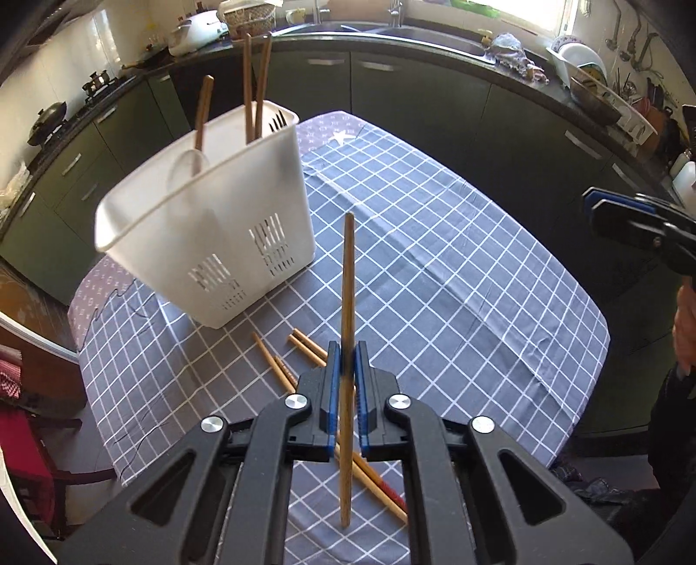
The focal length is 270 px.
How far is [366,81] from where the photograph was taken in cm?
62.9

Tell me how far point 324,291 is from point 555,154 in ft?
2.470

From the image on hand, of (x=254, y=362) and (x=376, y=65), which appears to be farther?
(x=376, y=65)

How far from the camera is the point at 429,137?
0.709 m

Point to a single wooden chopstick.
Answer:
(348, 283)

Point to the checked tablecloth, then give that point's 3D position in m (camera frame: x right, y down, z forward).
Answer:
(479,283), at (0.142, -0.002, 0.261)

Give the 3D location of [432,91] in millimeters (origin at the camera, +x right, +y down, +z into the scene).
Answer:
(238, -534, 567)

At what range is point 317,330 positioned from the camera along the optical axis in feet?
0.799

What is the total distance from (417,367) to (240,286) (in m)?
0.171

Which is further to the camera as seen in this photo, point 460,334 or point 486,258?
point 486,258

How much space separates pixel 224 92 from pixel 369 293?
1.178 metres

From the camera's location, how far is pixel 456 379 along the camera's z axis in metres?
0.218

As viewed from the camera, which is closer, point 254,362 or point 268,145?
point 268,145

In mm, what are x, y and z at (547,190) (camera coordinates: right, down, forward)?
(622, -290, 613)

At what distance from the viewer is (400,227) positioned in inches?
11.61

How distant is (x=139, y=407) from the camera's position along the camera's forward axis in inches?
8.08

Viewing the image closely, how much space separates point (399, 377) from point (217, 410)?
6.73 inches

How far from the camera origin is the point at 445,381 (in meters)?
0.218

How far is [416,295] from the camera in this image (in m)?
0.257
